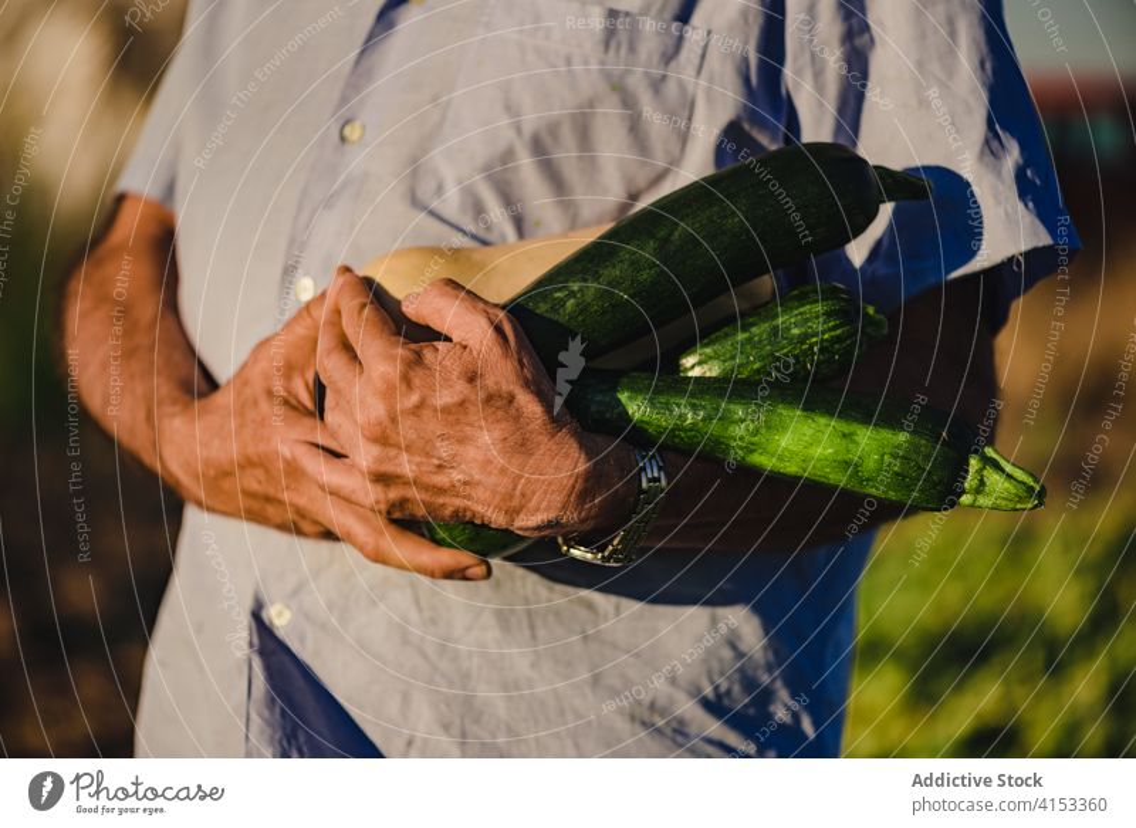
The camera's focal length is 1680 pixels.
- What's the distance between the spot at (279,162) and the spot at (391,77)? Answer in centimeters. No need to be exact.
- 8 centimeters
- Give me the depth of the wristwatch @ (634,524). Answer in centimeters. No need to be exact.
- 83 centimeters
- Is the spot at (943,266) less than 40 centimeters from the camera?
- No
